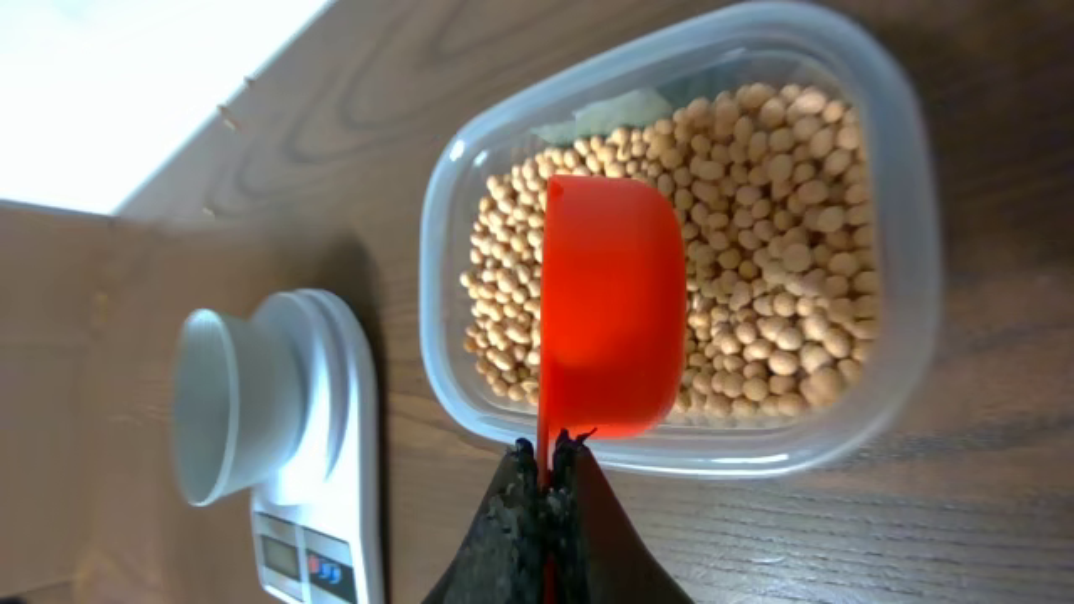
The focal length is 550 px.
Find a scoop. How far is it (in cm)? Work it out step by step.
Position in the image: (613, 270)
Edges: (542, 329), (681, 333)
Size in pixels = √((681 − 542)² + (333 − 329)²) = 139 px
True size ≈ 2.8 cm
Distance from the camera = focal length × true size ÷ size in pixels = 550 × 2.8 ÷ 139 = 11.1 cm
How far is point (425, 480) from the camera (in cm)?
31.7
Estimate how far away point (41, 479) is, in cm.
85.0
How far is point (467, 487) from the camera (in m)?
0.294
